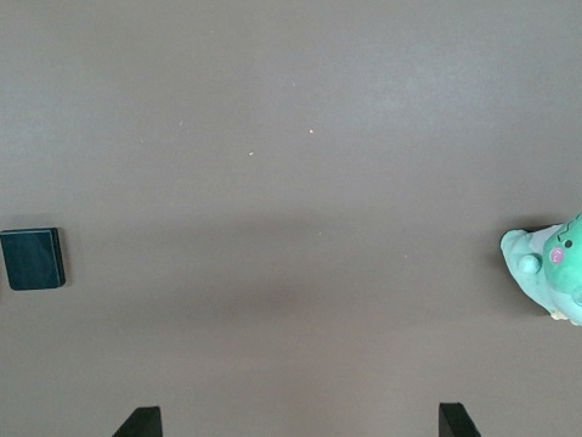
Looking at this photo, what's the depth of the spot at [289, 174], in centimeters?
61.9 cm

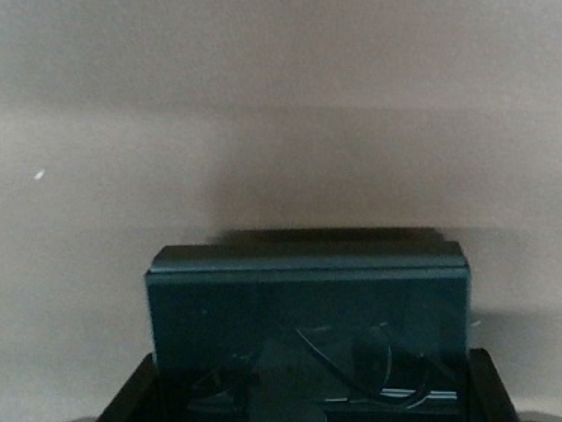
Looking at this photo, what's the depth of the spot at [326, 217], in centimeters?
14.2 cm

